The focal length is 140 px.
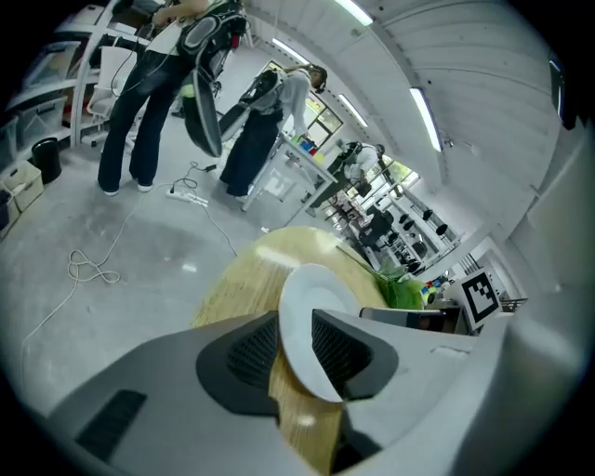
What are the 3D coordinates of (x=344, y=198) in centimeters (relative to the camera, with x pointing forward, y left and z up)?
(257.7, -97.0, 80.7)

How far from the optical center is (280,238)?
20.2 centimetres

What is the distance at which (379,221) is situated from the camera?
94.29 inches

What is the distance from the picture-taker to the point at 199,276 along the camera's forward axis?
0.741 metres

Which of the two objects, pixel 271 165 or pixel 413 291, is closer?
pixel 413 291

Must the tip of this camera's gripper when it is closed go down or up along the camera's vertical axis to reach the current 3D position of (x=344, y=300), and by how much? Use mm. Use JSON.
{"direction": "down", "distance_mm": 34}

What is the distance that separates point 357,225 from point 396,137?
2.828m

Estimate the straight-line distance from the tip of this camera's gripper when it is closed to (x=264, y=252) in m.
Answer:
0.081

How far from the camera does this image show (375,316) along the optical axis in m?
0.171

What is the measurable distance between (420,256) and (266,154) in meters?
3.125

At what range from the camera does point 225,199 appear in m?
1.272

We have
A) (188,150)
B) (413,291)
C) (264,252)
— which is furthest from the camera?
(188,150)

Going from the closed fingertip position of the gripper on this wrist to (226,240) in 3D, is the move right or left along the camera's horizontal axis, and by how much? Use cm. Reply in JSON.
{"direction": "left", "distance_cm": 53.7}

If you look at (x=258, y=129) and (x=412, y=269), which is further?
(x=412, y=269)

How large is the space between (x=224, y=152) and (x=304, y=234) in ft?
7.917

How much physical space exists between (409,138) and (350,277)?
434.5 cm

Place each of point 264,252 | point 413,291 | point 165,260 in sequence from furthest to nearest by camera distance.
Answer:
point 165,260 > point 413,291 > point 264,252

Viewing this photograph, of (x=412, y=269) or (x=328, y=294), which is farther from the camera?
(x=412, y=269)

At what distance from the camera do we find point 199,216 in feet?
3.204

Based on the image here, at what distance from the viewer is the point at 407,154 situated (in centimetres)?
309.5

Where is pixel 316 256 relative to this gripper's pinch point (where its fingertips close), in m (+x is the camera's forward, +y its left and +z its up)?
(0.125, -0.029, 0.026)

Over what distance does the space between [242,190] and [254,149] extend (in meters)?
0.416

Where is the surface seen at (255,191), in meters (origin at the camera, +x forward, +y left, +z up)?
(1.184, 0.350, 0.436)

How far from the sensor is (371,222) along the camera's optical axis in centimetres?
257.7

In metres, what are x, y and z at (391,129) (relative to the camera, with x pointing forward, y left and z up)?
(2.757, -2.645, 3.003)

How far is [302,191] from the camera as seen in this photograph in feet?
10.253

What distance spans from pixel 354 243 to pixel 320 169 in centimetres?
250.4
